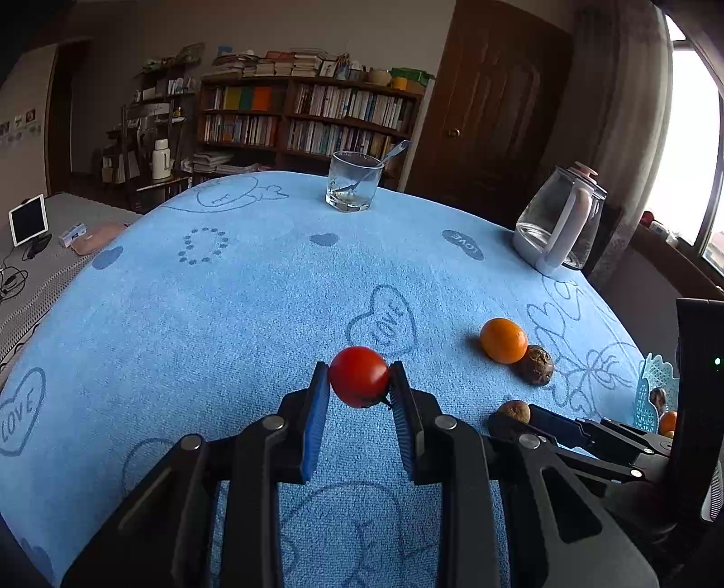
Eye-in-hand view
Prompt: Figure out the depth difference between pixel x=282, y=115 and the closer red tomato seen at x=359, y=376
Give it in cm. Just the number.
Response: 135.5

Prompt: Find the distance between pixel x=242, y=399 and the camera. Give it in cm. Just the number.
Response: 14.3

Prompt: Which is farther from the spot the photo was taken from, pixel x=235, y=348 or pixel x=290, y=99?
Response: pixel x=290, y=99

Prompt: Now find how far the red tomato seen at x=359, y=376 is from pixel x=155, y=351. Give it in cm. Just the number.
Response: 13.7

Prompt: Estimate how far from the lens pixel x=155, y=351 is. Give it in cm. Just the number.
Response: 14.3

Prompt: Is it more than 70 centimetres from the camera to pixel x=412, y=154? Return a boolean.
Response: True

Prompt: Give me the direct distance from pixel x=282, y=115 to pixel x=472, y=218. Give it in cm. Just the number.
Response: 158.9

